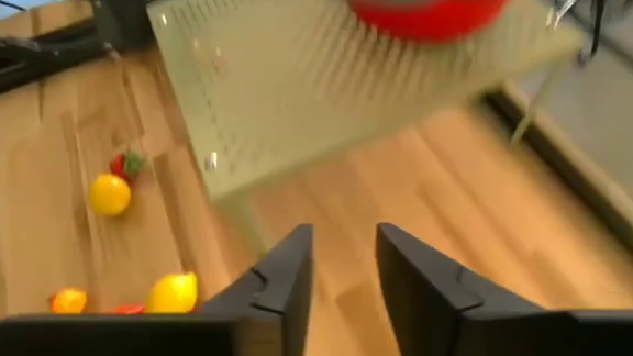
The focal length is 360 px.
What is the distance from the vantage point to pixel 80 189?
0.43 meters

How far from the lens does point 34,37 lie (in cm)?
54.9

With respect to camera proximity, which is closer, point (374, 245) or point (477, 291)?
point (477, 291)

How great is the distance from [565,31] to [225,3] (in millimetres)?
295

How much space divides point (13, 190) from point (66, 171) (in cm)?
6.6

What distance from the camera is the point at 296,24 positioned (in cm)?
31.5

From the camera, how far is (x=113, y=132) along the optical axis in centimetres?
46.7

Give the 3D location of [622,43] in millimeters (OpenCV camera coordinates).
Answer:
(1340, -590, 1539)

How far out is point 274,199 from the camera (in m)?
0.40

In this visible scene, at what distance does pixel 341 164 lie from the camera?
16.49 inches

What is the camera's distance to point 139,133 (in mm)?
463

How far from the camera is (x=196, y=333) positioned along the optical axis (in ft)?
0.11

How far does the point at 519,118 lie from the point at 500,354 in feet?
1.41

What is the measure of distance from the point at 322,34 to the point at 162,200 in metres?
0.26

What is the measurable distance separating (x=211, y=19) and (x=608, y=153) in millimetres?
1537

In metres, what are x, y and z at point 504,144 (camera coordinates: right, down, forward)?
(0.220, -0.039, 0.413)

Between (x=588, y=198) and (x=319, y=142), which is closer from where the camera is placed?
(x=319, y=142)

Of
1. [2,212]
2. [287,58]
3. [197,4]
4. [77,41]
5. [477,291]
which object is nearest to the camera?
[477,291]

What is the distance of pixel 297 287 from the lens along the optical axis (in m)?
0.07

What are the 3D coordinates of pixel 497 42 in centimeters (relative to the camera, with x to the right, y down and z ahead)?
(14.7, -11.0, 28.6)

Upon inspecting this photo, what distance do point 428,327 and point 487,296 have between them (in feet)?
0.05

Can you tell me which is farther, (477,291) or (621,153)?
(621,153)

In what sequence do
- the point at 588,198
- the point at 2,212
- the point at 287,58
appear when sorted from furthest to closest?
the point at 2,212, the point at 588,198, the point at 287,58
